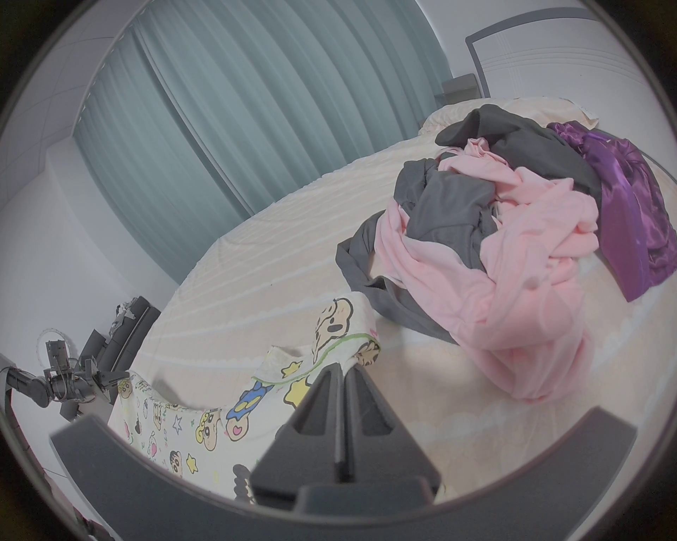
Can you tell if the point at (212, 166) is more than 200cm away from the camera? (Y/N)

N

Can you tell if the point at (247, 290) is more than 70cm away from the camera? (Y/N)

N

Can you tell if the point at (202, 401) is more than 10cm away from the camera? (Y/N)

Y

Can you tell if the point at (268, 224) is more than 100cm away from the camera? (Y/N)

N

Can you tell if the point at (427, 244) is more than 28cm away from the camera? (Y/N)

N

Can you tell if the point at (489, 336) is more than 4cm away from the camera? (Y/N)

Y

